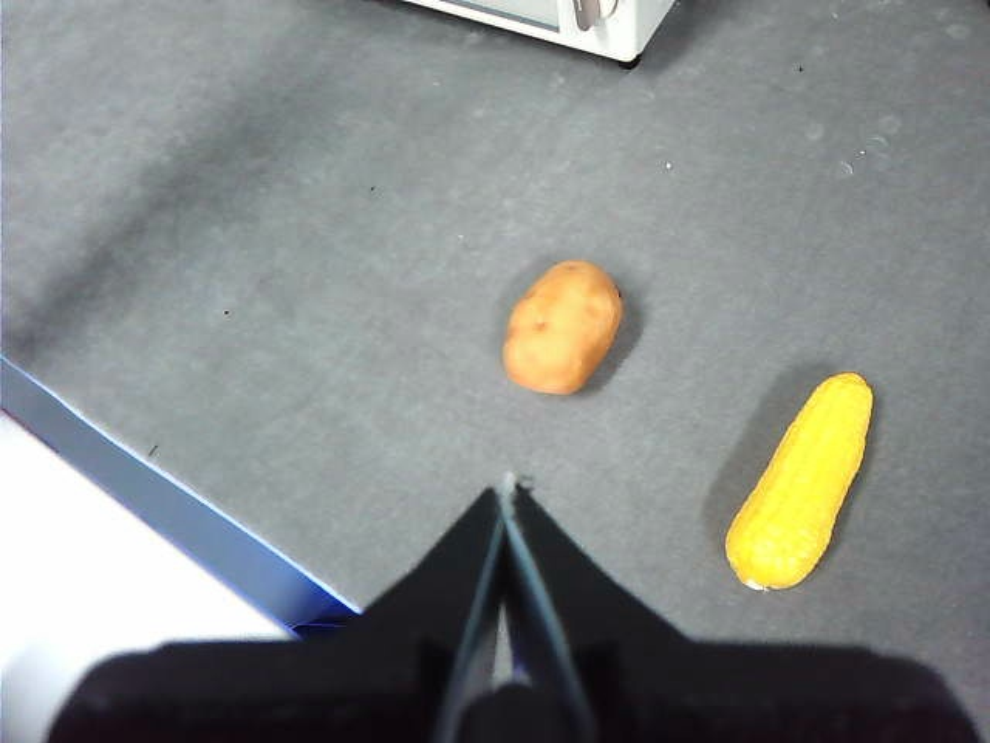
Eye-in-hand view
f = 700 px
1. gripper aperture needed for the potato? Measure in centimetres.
6.3 cm.
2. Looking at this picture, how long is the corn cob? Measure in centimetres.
13.3 cm.
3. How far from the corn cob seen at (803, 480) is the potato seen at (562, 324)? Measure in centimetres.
15.4 cm.
